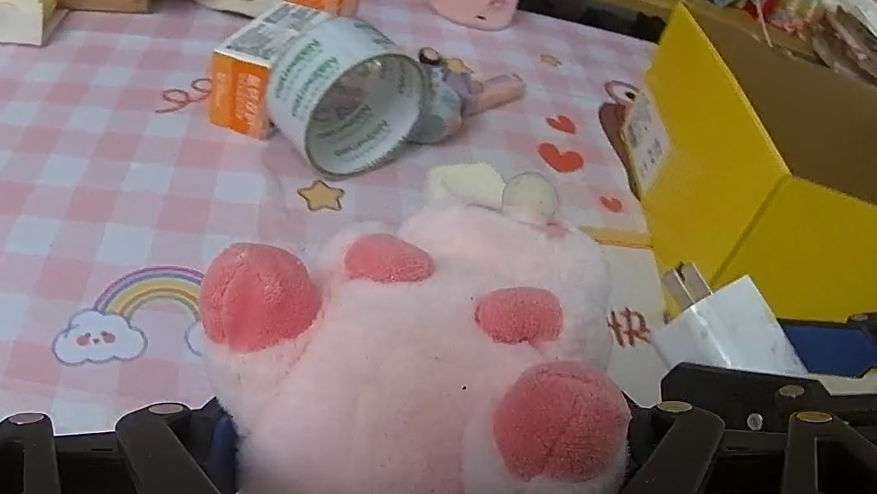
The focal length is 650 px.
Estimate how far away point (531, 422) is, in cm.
9.3
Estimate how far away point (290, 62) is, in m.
0.338
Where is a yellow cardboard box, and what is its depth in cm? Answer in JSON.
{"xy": [810, 231], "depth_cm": 28.3}
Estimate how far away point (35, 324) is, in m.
0.254
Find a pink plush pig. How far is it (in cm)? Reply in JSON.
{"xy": [423, 368], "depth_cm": 10.3}
